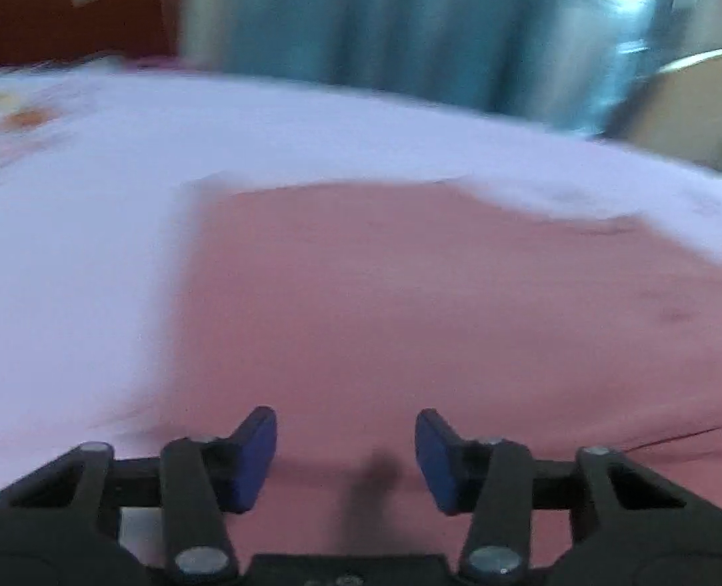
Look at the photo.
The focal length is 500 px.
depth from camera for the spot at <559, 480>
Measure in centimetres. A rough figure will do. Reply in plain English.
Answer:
The spot at <559, 480> is at a depth of 9 centimetres.
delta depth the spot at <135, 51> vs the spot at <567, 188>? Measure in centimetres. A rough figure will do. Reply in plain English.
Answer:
With the spot at <567, 188> set to zero depth, the spot at <135, 51> sits at 77 centimetres.
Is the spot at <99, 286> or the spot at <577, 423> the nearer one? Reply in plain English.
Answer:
Of the spot at <577, 423> and the spot at <99, 286>, the one nearer the lens is the spot at <577, 423>.
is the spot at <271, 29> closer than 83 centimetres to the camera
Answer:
no
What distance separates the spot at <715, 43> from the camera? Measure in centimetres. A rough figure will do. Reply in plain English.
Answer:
Looking through the camera, the spot at <715, 43> is about 113 centimetres away.
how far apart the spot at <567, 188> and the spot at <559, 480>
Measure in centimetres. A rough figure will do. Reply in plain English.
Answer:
The Euclidean distance from the spot at <567, 188> to the spot at <559, 480> measures 37 centimetres.
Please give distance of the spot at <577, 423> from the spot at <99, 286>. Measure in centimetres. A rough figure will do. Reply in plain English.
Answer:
Measured point to point, the spot at <577, 423> and the spot at <99, 286> are 22 centimetres apart.
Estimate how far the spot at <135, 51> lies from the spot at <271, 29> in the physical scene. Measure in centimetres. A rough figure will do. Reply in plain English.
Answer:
The spot at <271, 29> and the spot at <135, 51> sit about 41 centimetres from each other.
